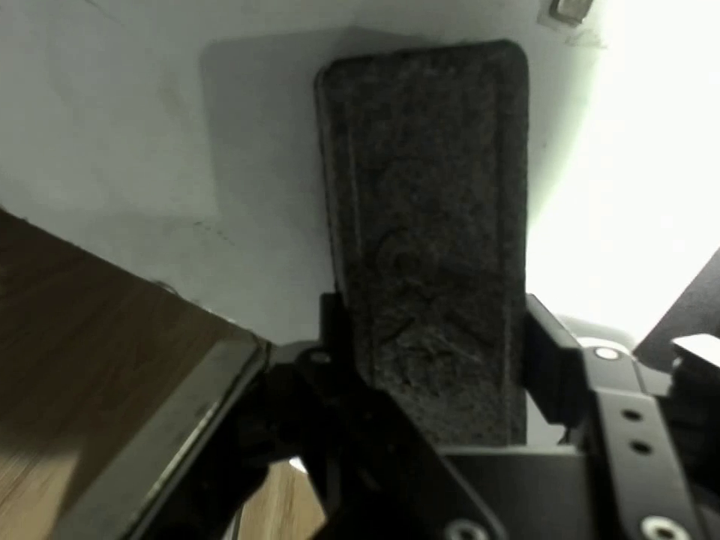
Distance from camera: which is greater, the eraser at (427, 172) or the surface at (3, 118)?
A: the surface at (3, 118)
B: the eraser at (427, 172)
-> A
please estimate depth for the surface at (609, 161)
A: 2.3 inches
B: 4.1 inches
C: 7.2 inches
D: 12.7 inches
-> C
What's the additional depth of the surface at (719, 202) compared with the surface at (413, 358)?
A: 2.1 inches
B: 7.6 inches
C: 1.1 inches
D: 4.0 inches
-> C
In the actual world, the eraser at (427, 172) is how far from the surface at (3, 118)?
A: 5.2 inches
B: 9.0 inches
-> A
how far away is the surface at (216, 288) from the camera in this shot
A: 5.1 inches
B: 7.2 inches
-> B
